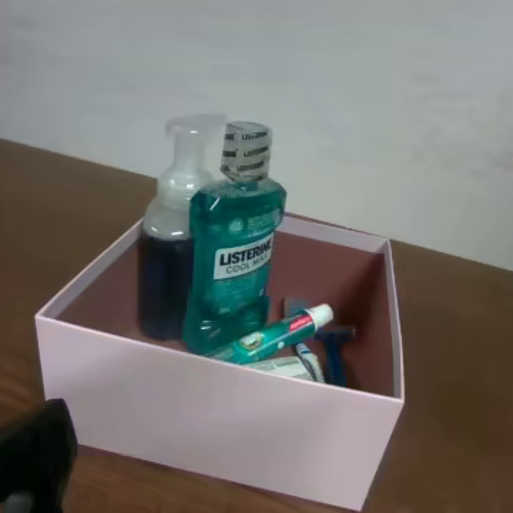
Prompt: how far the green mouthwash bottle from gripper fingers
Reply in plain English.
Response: 22.5 cm in a straight line.

